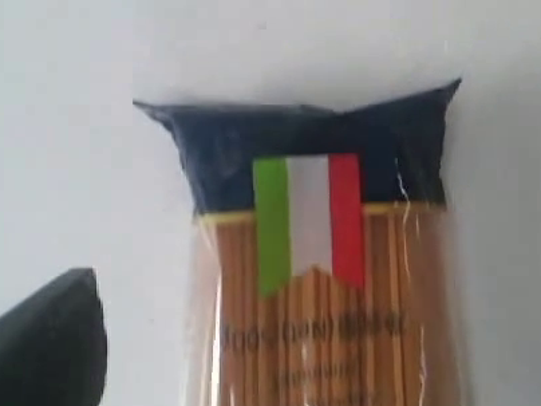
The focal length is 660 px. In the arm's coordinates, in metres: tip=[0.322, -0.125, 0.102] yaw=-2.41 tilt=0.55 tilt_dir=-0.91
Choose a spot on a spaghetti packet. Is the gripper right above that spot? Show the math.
Spaghetti packet: pixel (320, 386)
Spot straight below the gripper: (322, 296)
Error right in the image ≈ 0.000 m
Error up in the image ≈ -0.023 m
Image right, in the arm's axes = (cos(yaw), sin(yaw)) = (cos(-2.41), sin(-2.41)) = (-0.744, -0.668)
Image up, in the arm's axes = (-sin(yaw), cos(yaw)) = (0.668, -0.744)
Move = error right × image right + error up × image up = 0.000 × (-0.744, -0.668) + (-0.023) × (0.668, -0.744) = (-0.015, 0.017) m
New position = tip + move = (0.322, -0.125) + (-0.015, 0.017) = (0.307, -0.108) m
Distance to move = √((-0.015)² + 0.017²) = 0.023 m
Lined up (within 0.02 m)? 0.023 ≥ 0.02, so no
